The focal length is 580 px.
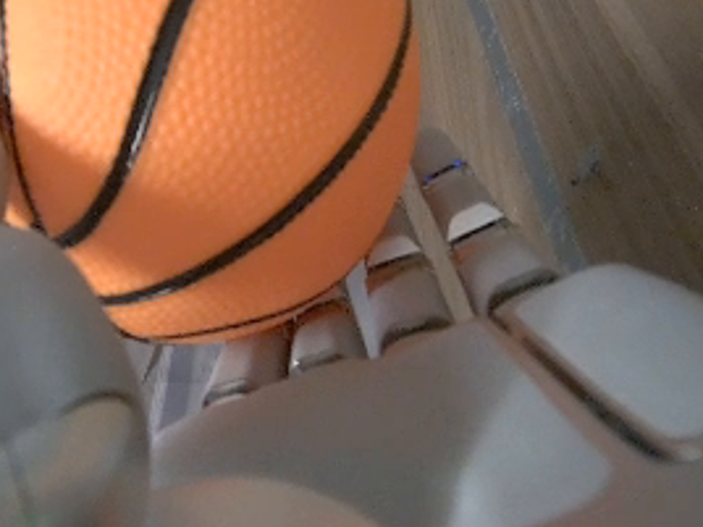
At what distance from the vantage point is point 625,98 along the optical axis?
26.9 cm

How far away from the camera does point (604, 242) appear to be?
274mm

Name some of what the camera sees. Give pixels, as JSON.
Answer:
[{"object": "ball", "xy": [190, 77]}]

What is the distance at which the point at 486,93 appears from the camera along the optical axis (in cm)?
39.8

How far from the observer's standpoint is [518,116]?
35.4 cm
